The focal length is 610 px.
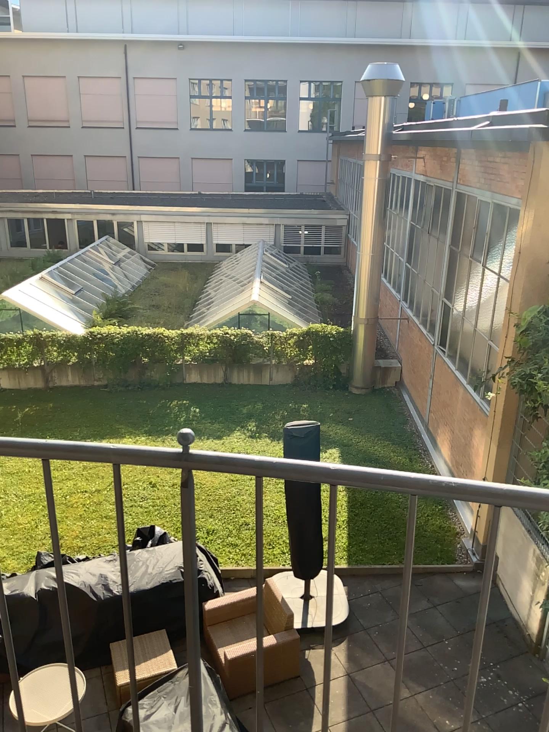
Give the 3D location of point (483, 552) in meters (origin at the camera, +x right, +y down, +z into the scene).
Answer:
(0.34, 0.31, 1.00)

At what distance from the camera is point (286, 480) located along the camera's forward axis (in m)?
1.01

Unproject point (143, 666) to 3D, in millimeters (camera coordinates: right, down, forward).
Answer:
(-257, 585, 1176)

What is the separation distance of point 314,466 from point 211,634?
42 cm

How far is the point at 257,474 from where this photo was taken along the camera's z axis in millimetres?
1044

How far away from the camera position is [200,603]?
3.73ft

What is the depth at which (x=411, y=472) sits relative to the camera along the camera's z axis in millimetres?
1605

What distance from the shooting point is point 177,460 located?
1.02 metres

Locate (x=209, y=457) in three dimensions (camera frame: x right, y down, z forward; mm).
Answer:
(-112, 157, 1022)

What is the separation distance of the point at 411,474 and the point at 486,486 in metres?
0.11

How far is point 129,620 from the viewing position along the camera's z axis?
115 centimetres

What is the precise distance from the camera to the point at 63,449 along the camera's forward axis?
1.04 metres

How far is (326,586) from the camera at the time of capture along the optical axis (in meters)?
1.06

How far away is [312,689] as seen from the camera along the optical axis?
1.13 metres
